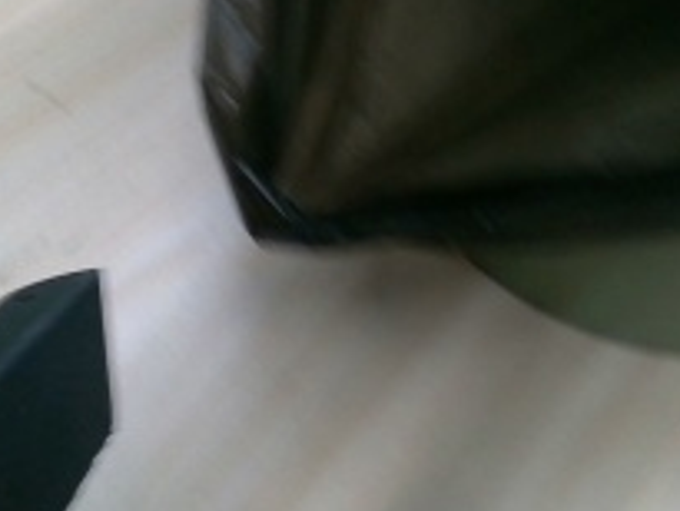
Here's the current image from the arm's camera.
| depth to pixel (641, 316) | 18.0 centimetres |
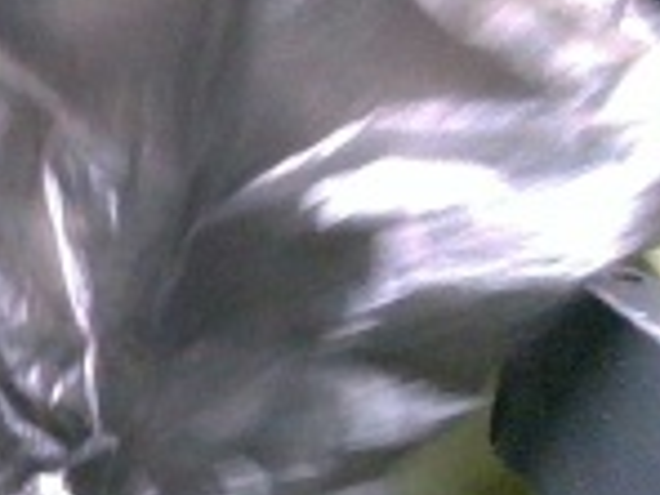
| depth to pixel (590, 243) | 8.6 centimetres |
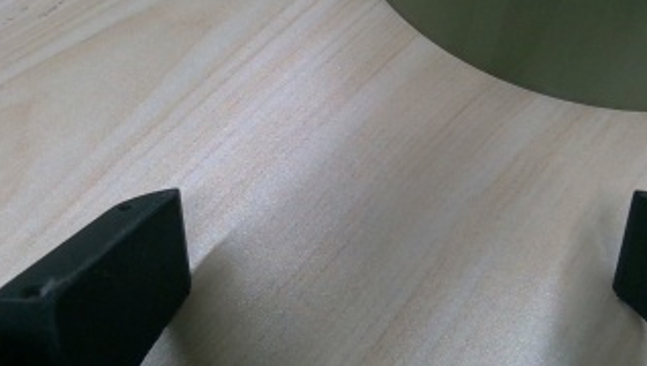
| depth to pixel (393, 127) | 11.4 centimetres |
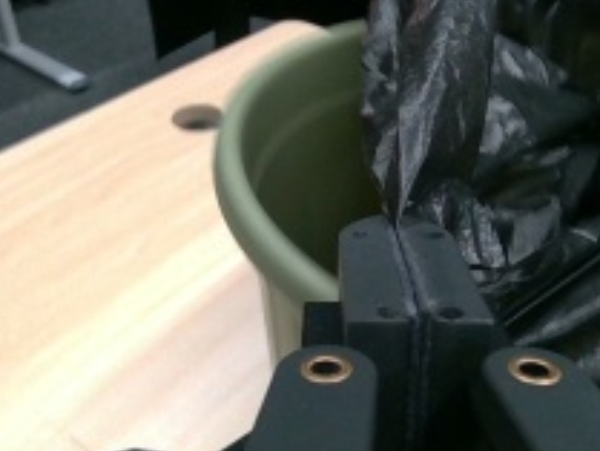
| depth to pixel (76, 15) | 232.3 centimetres |
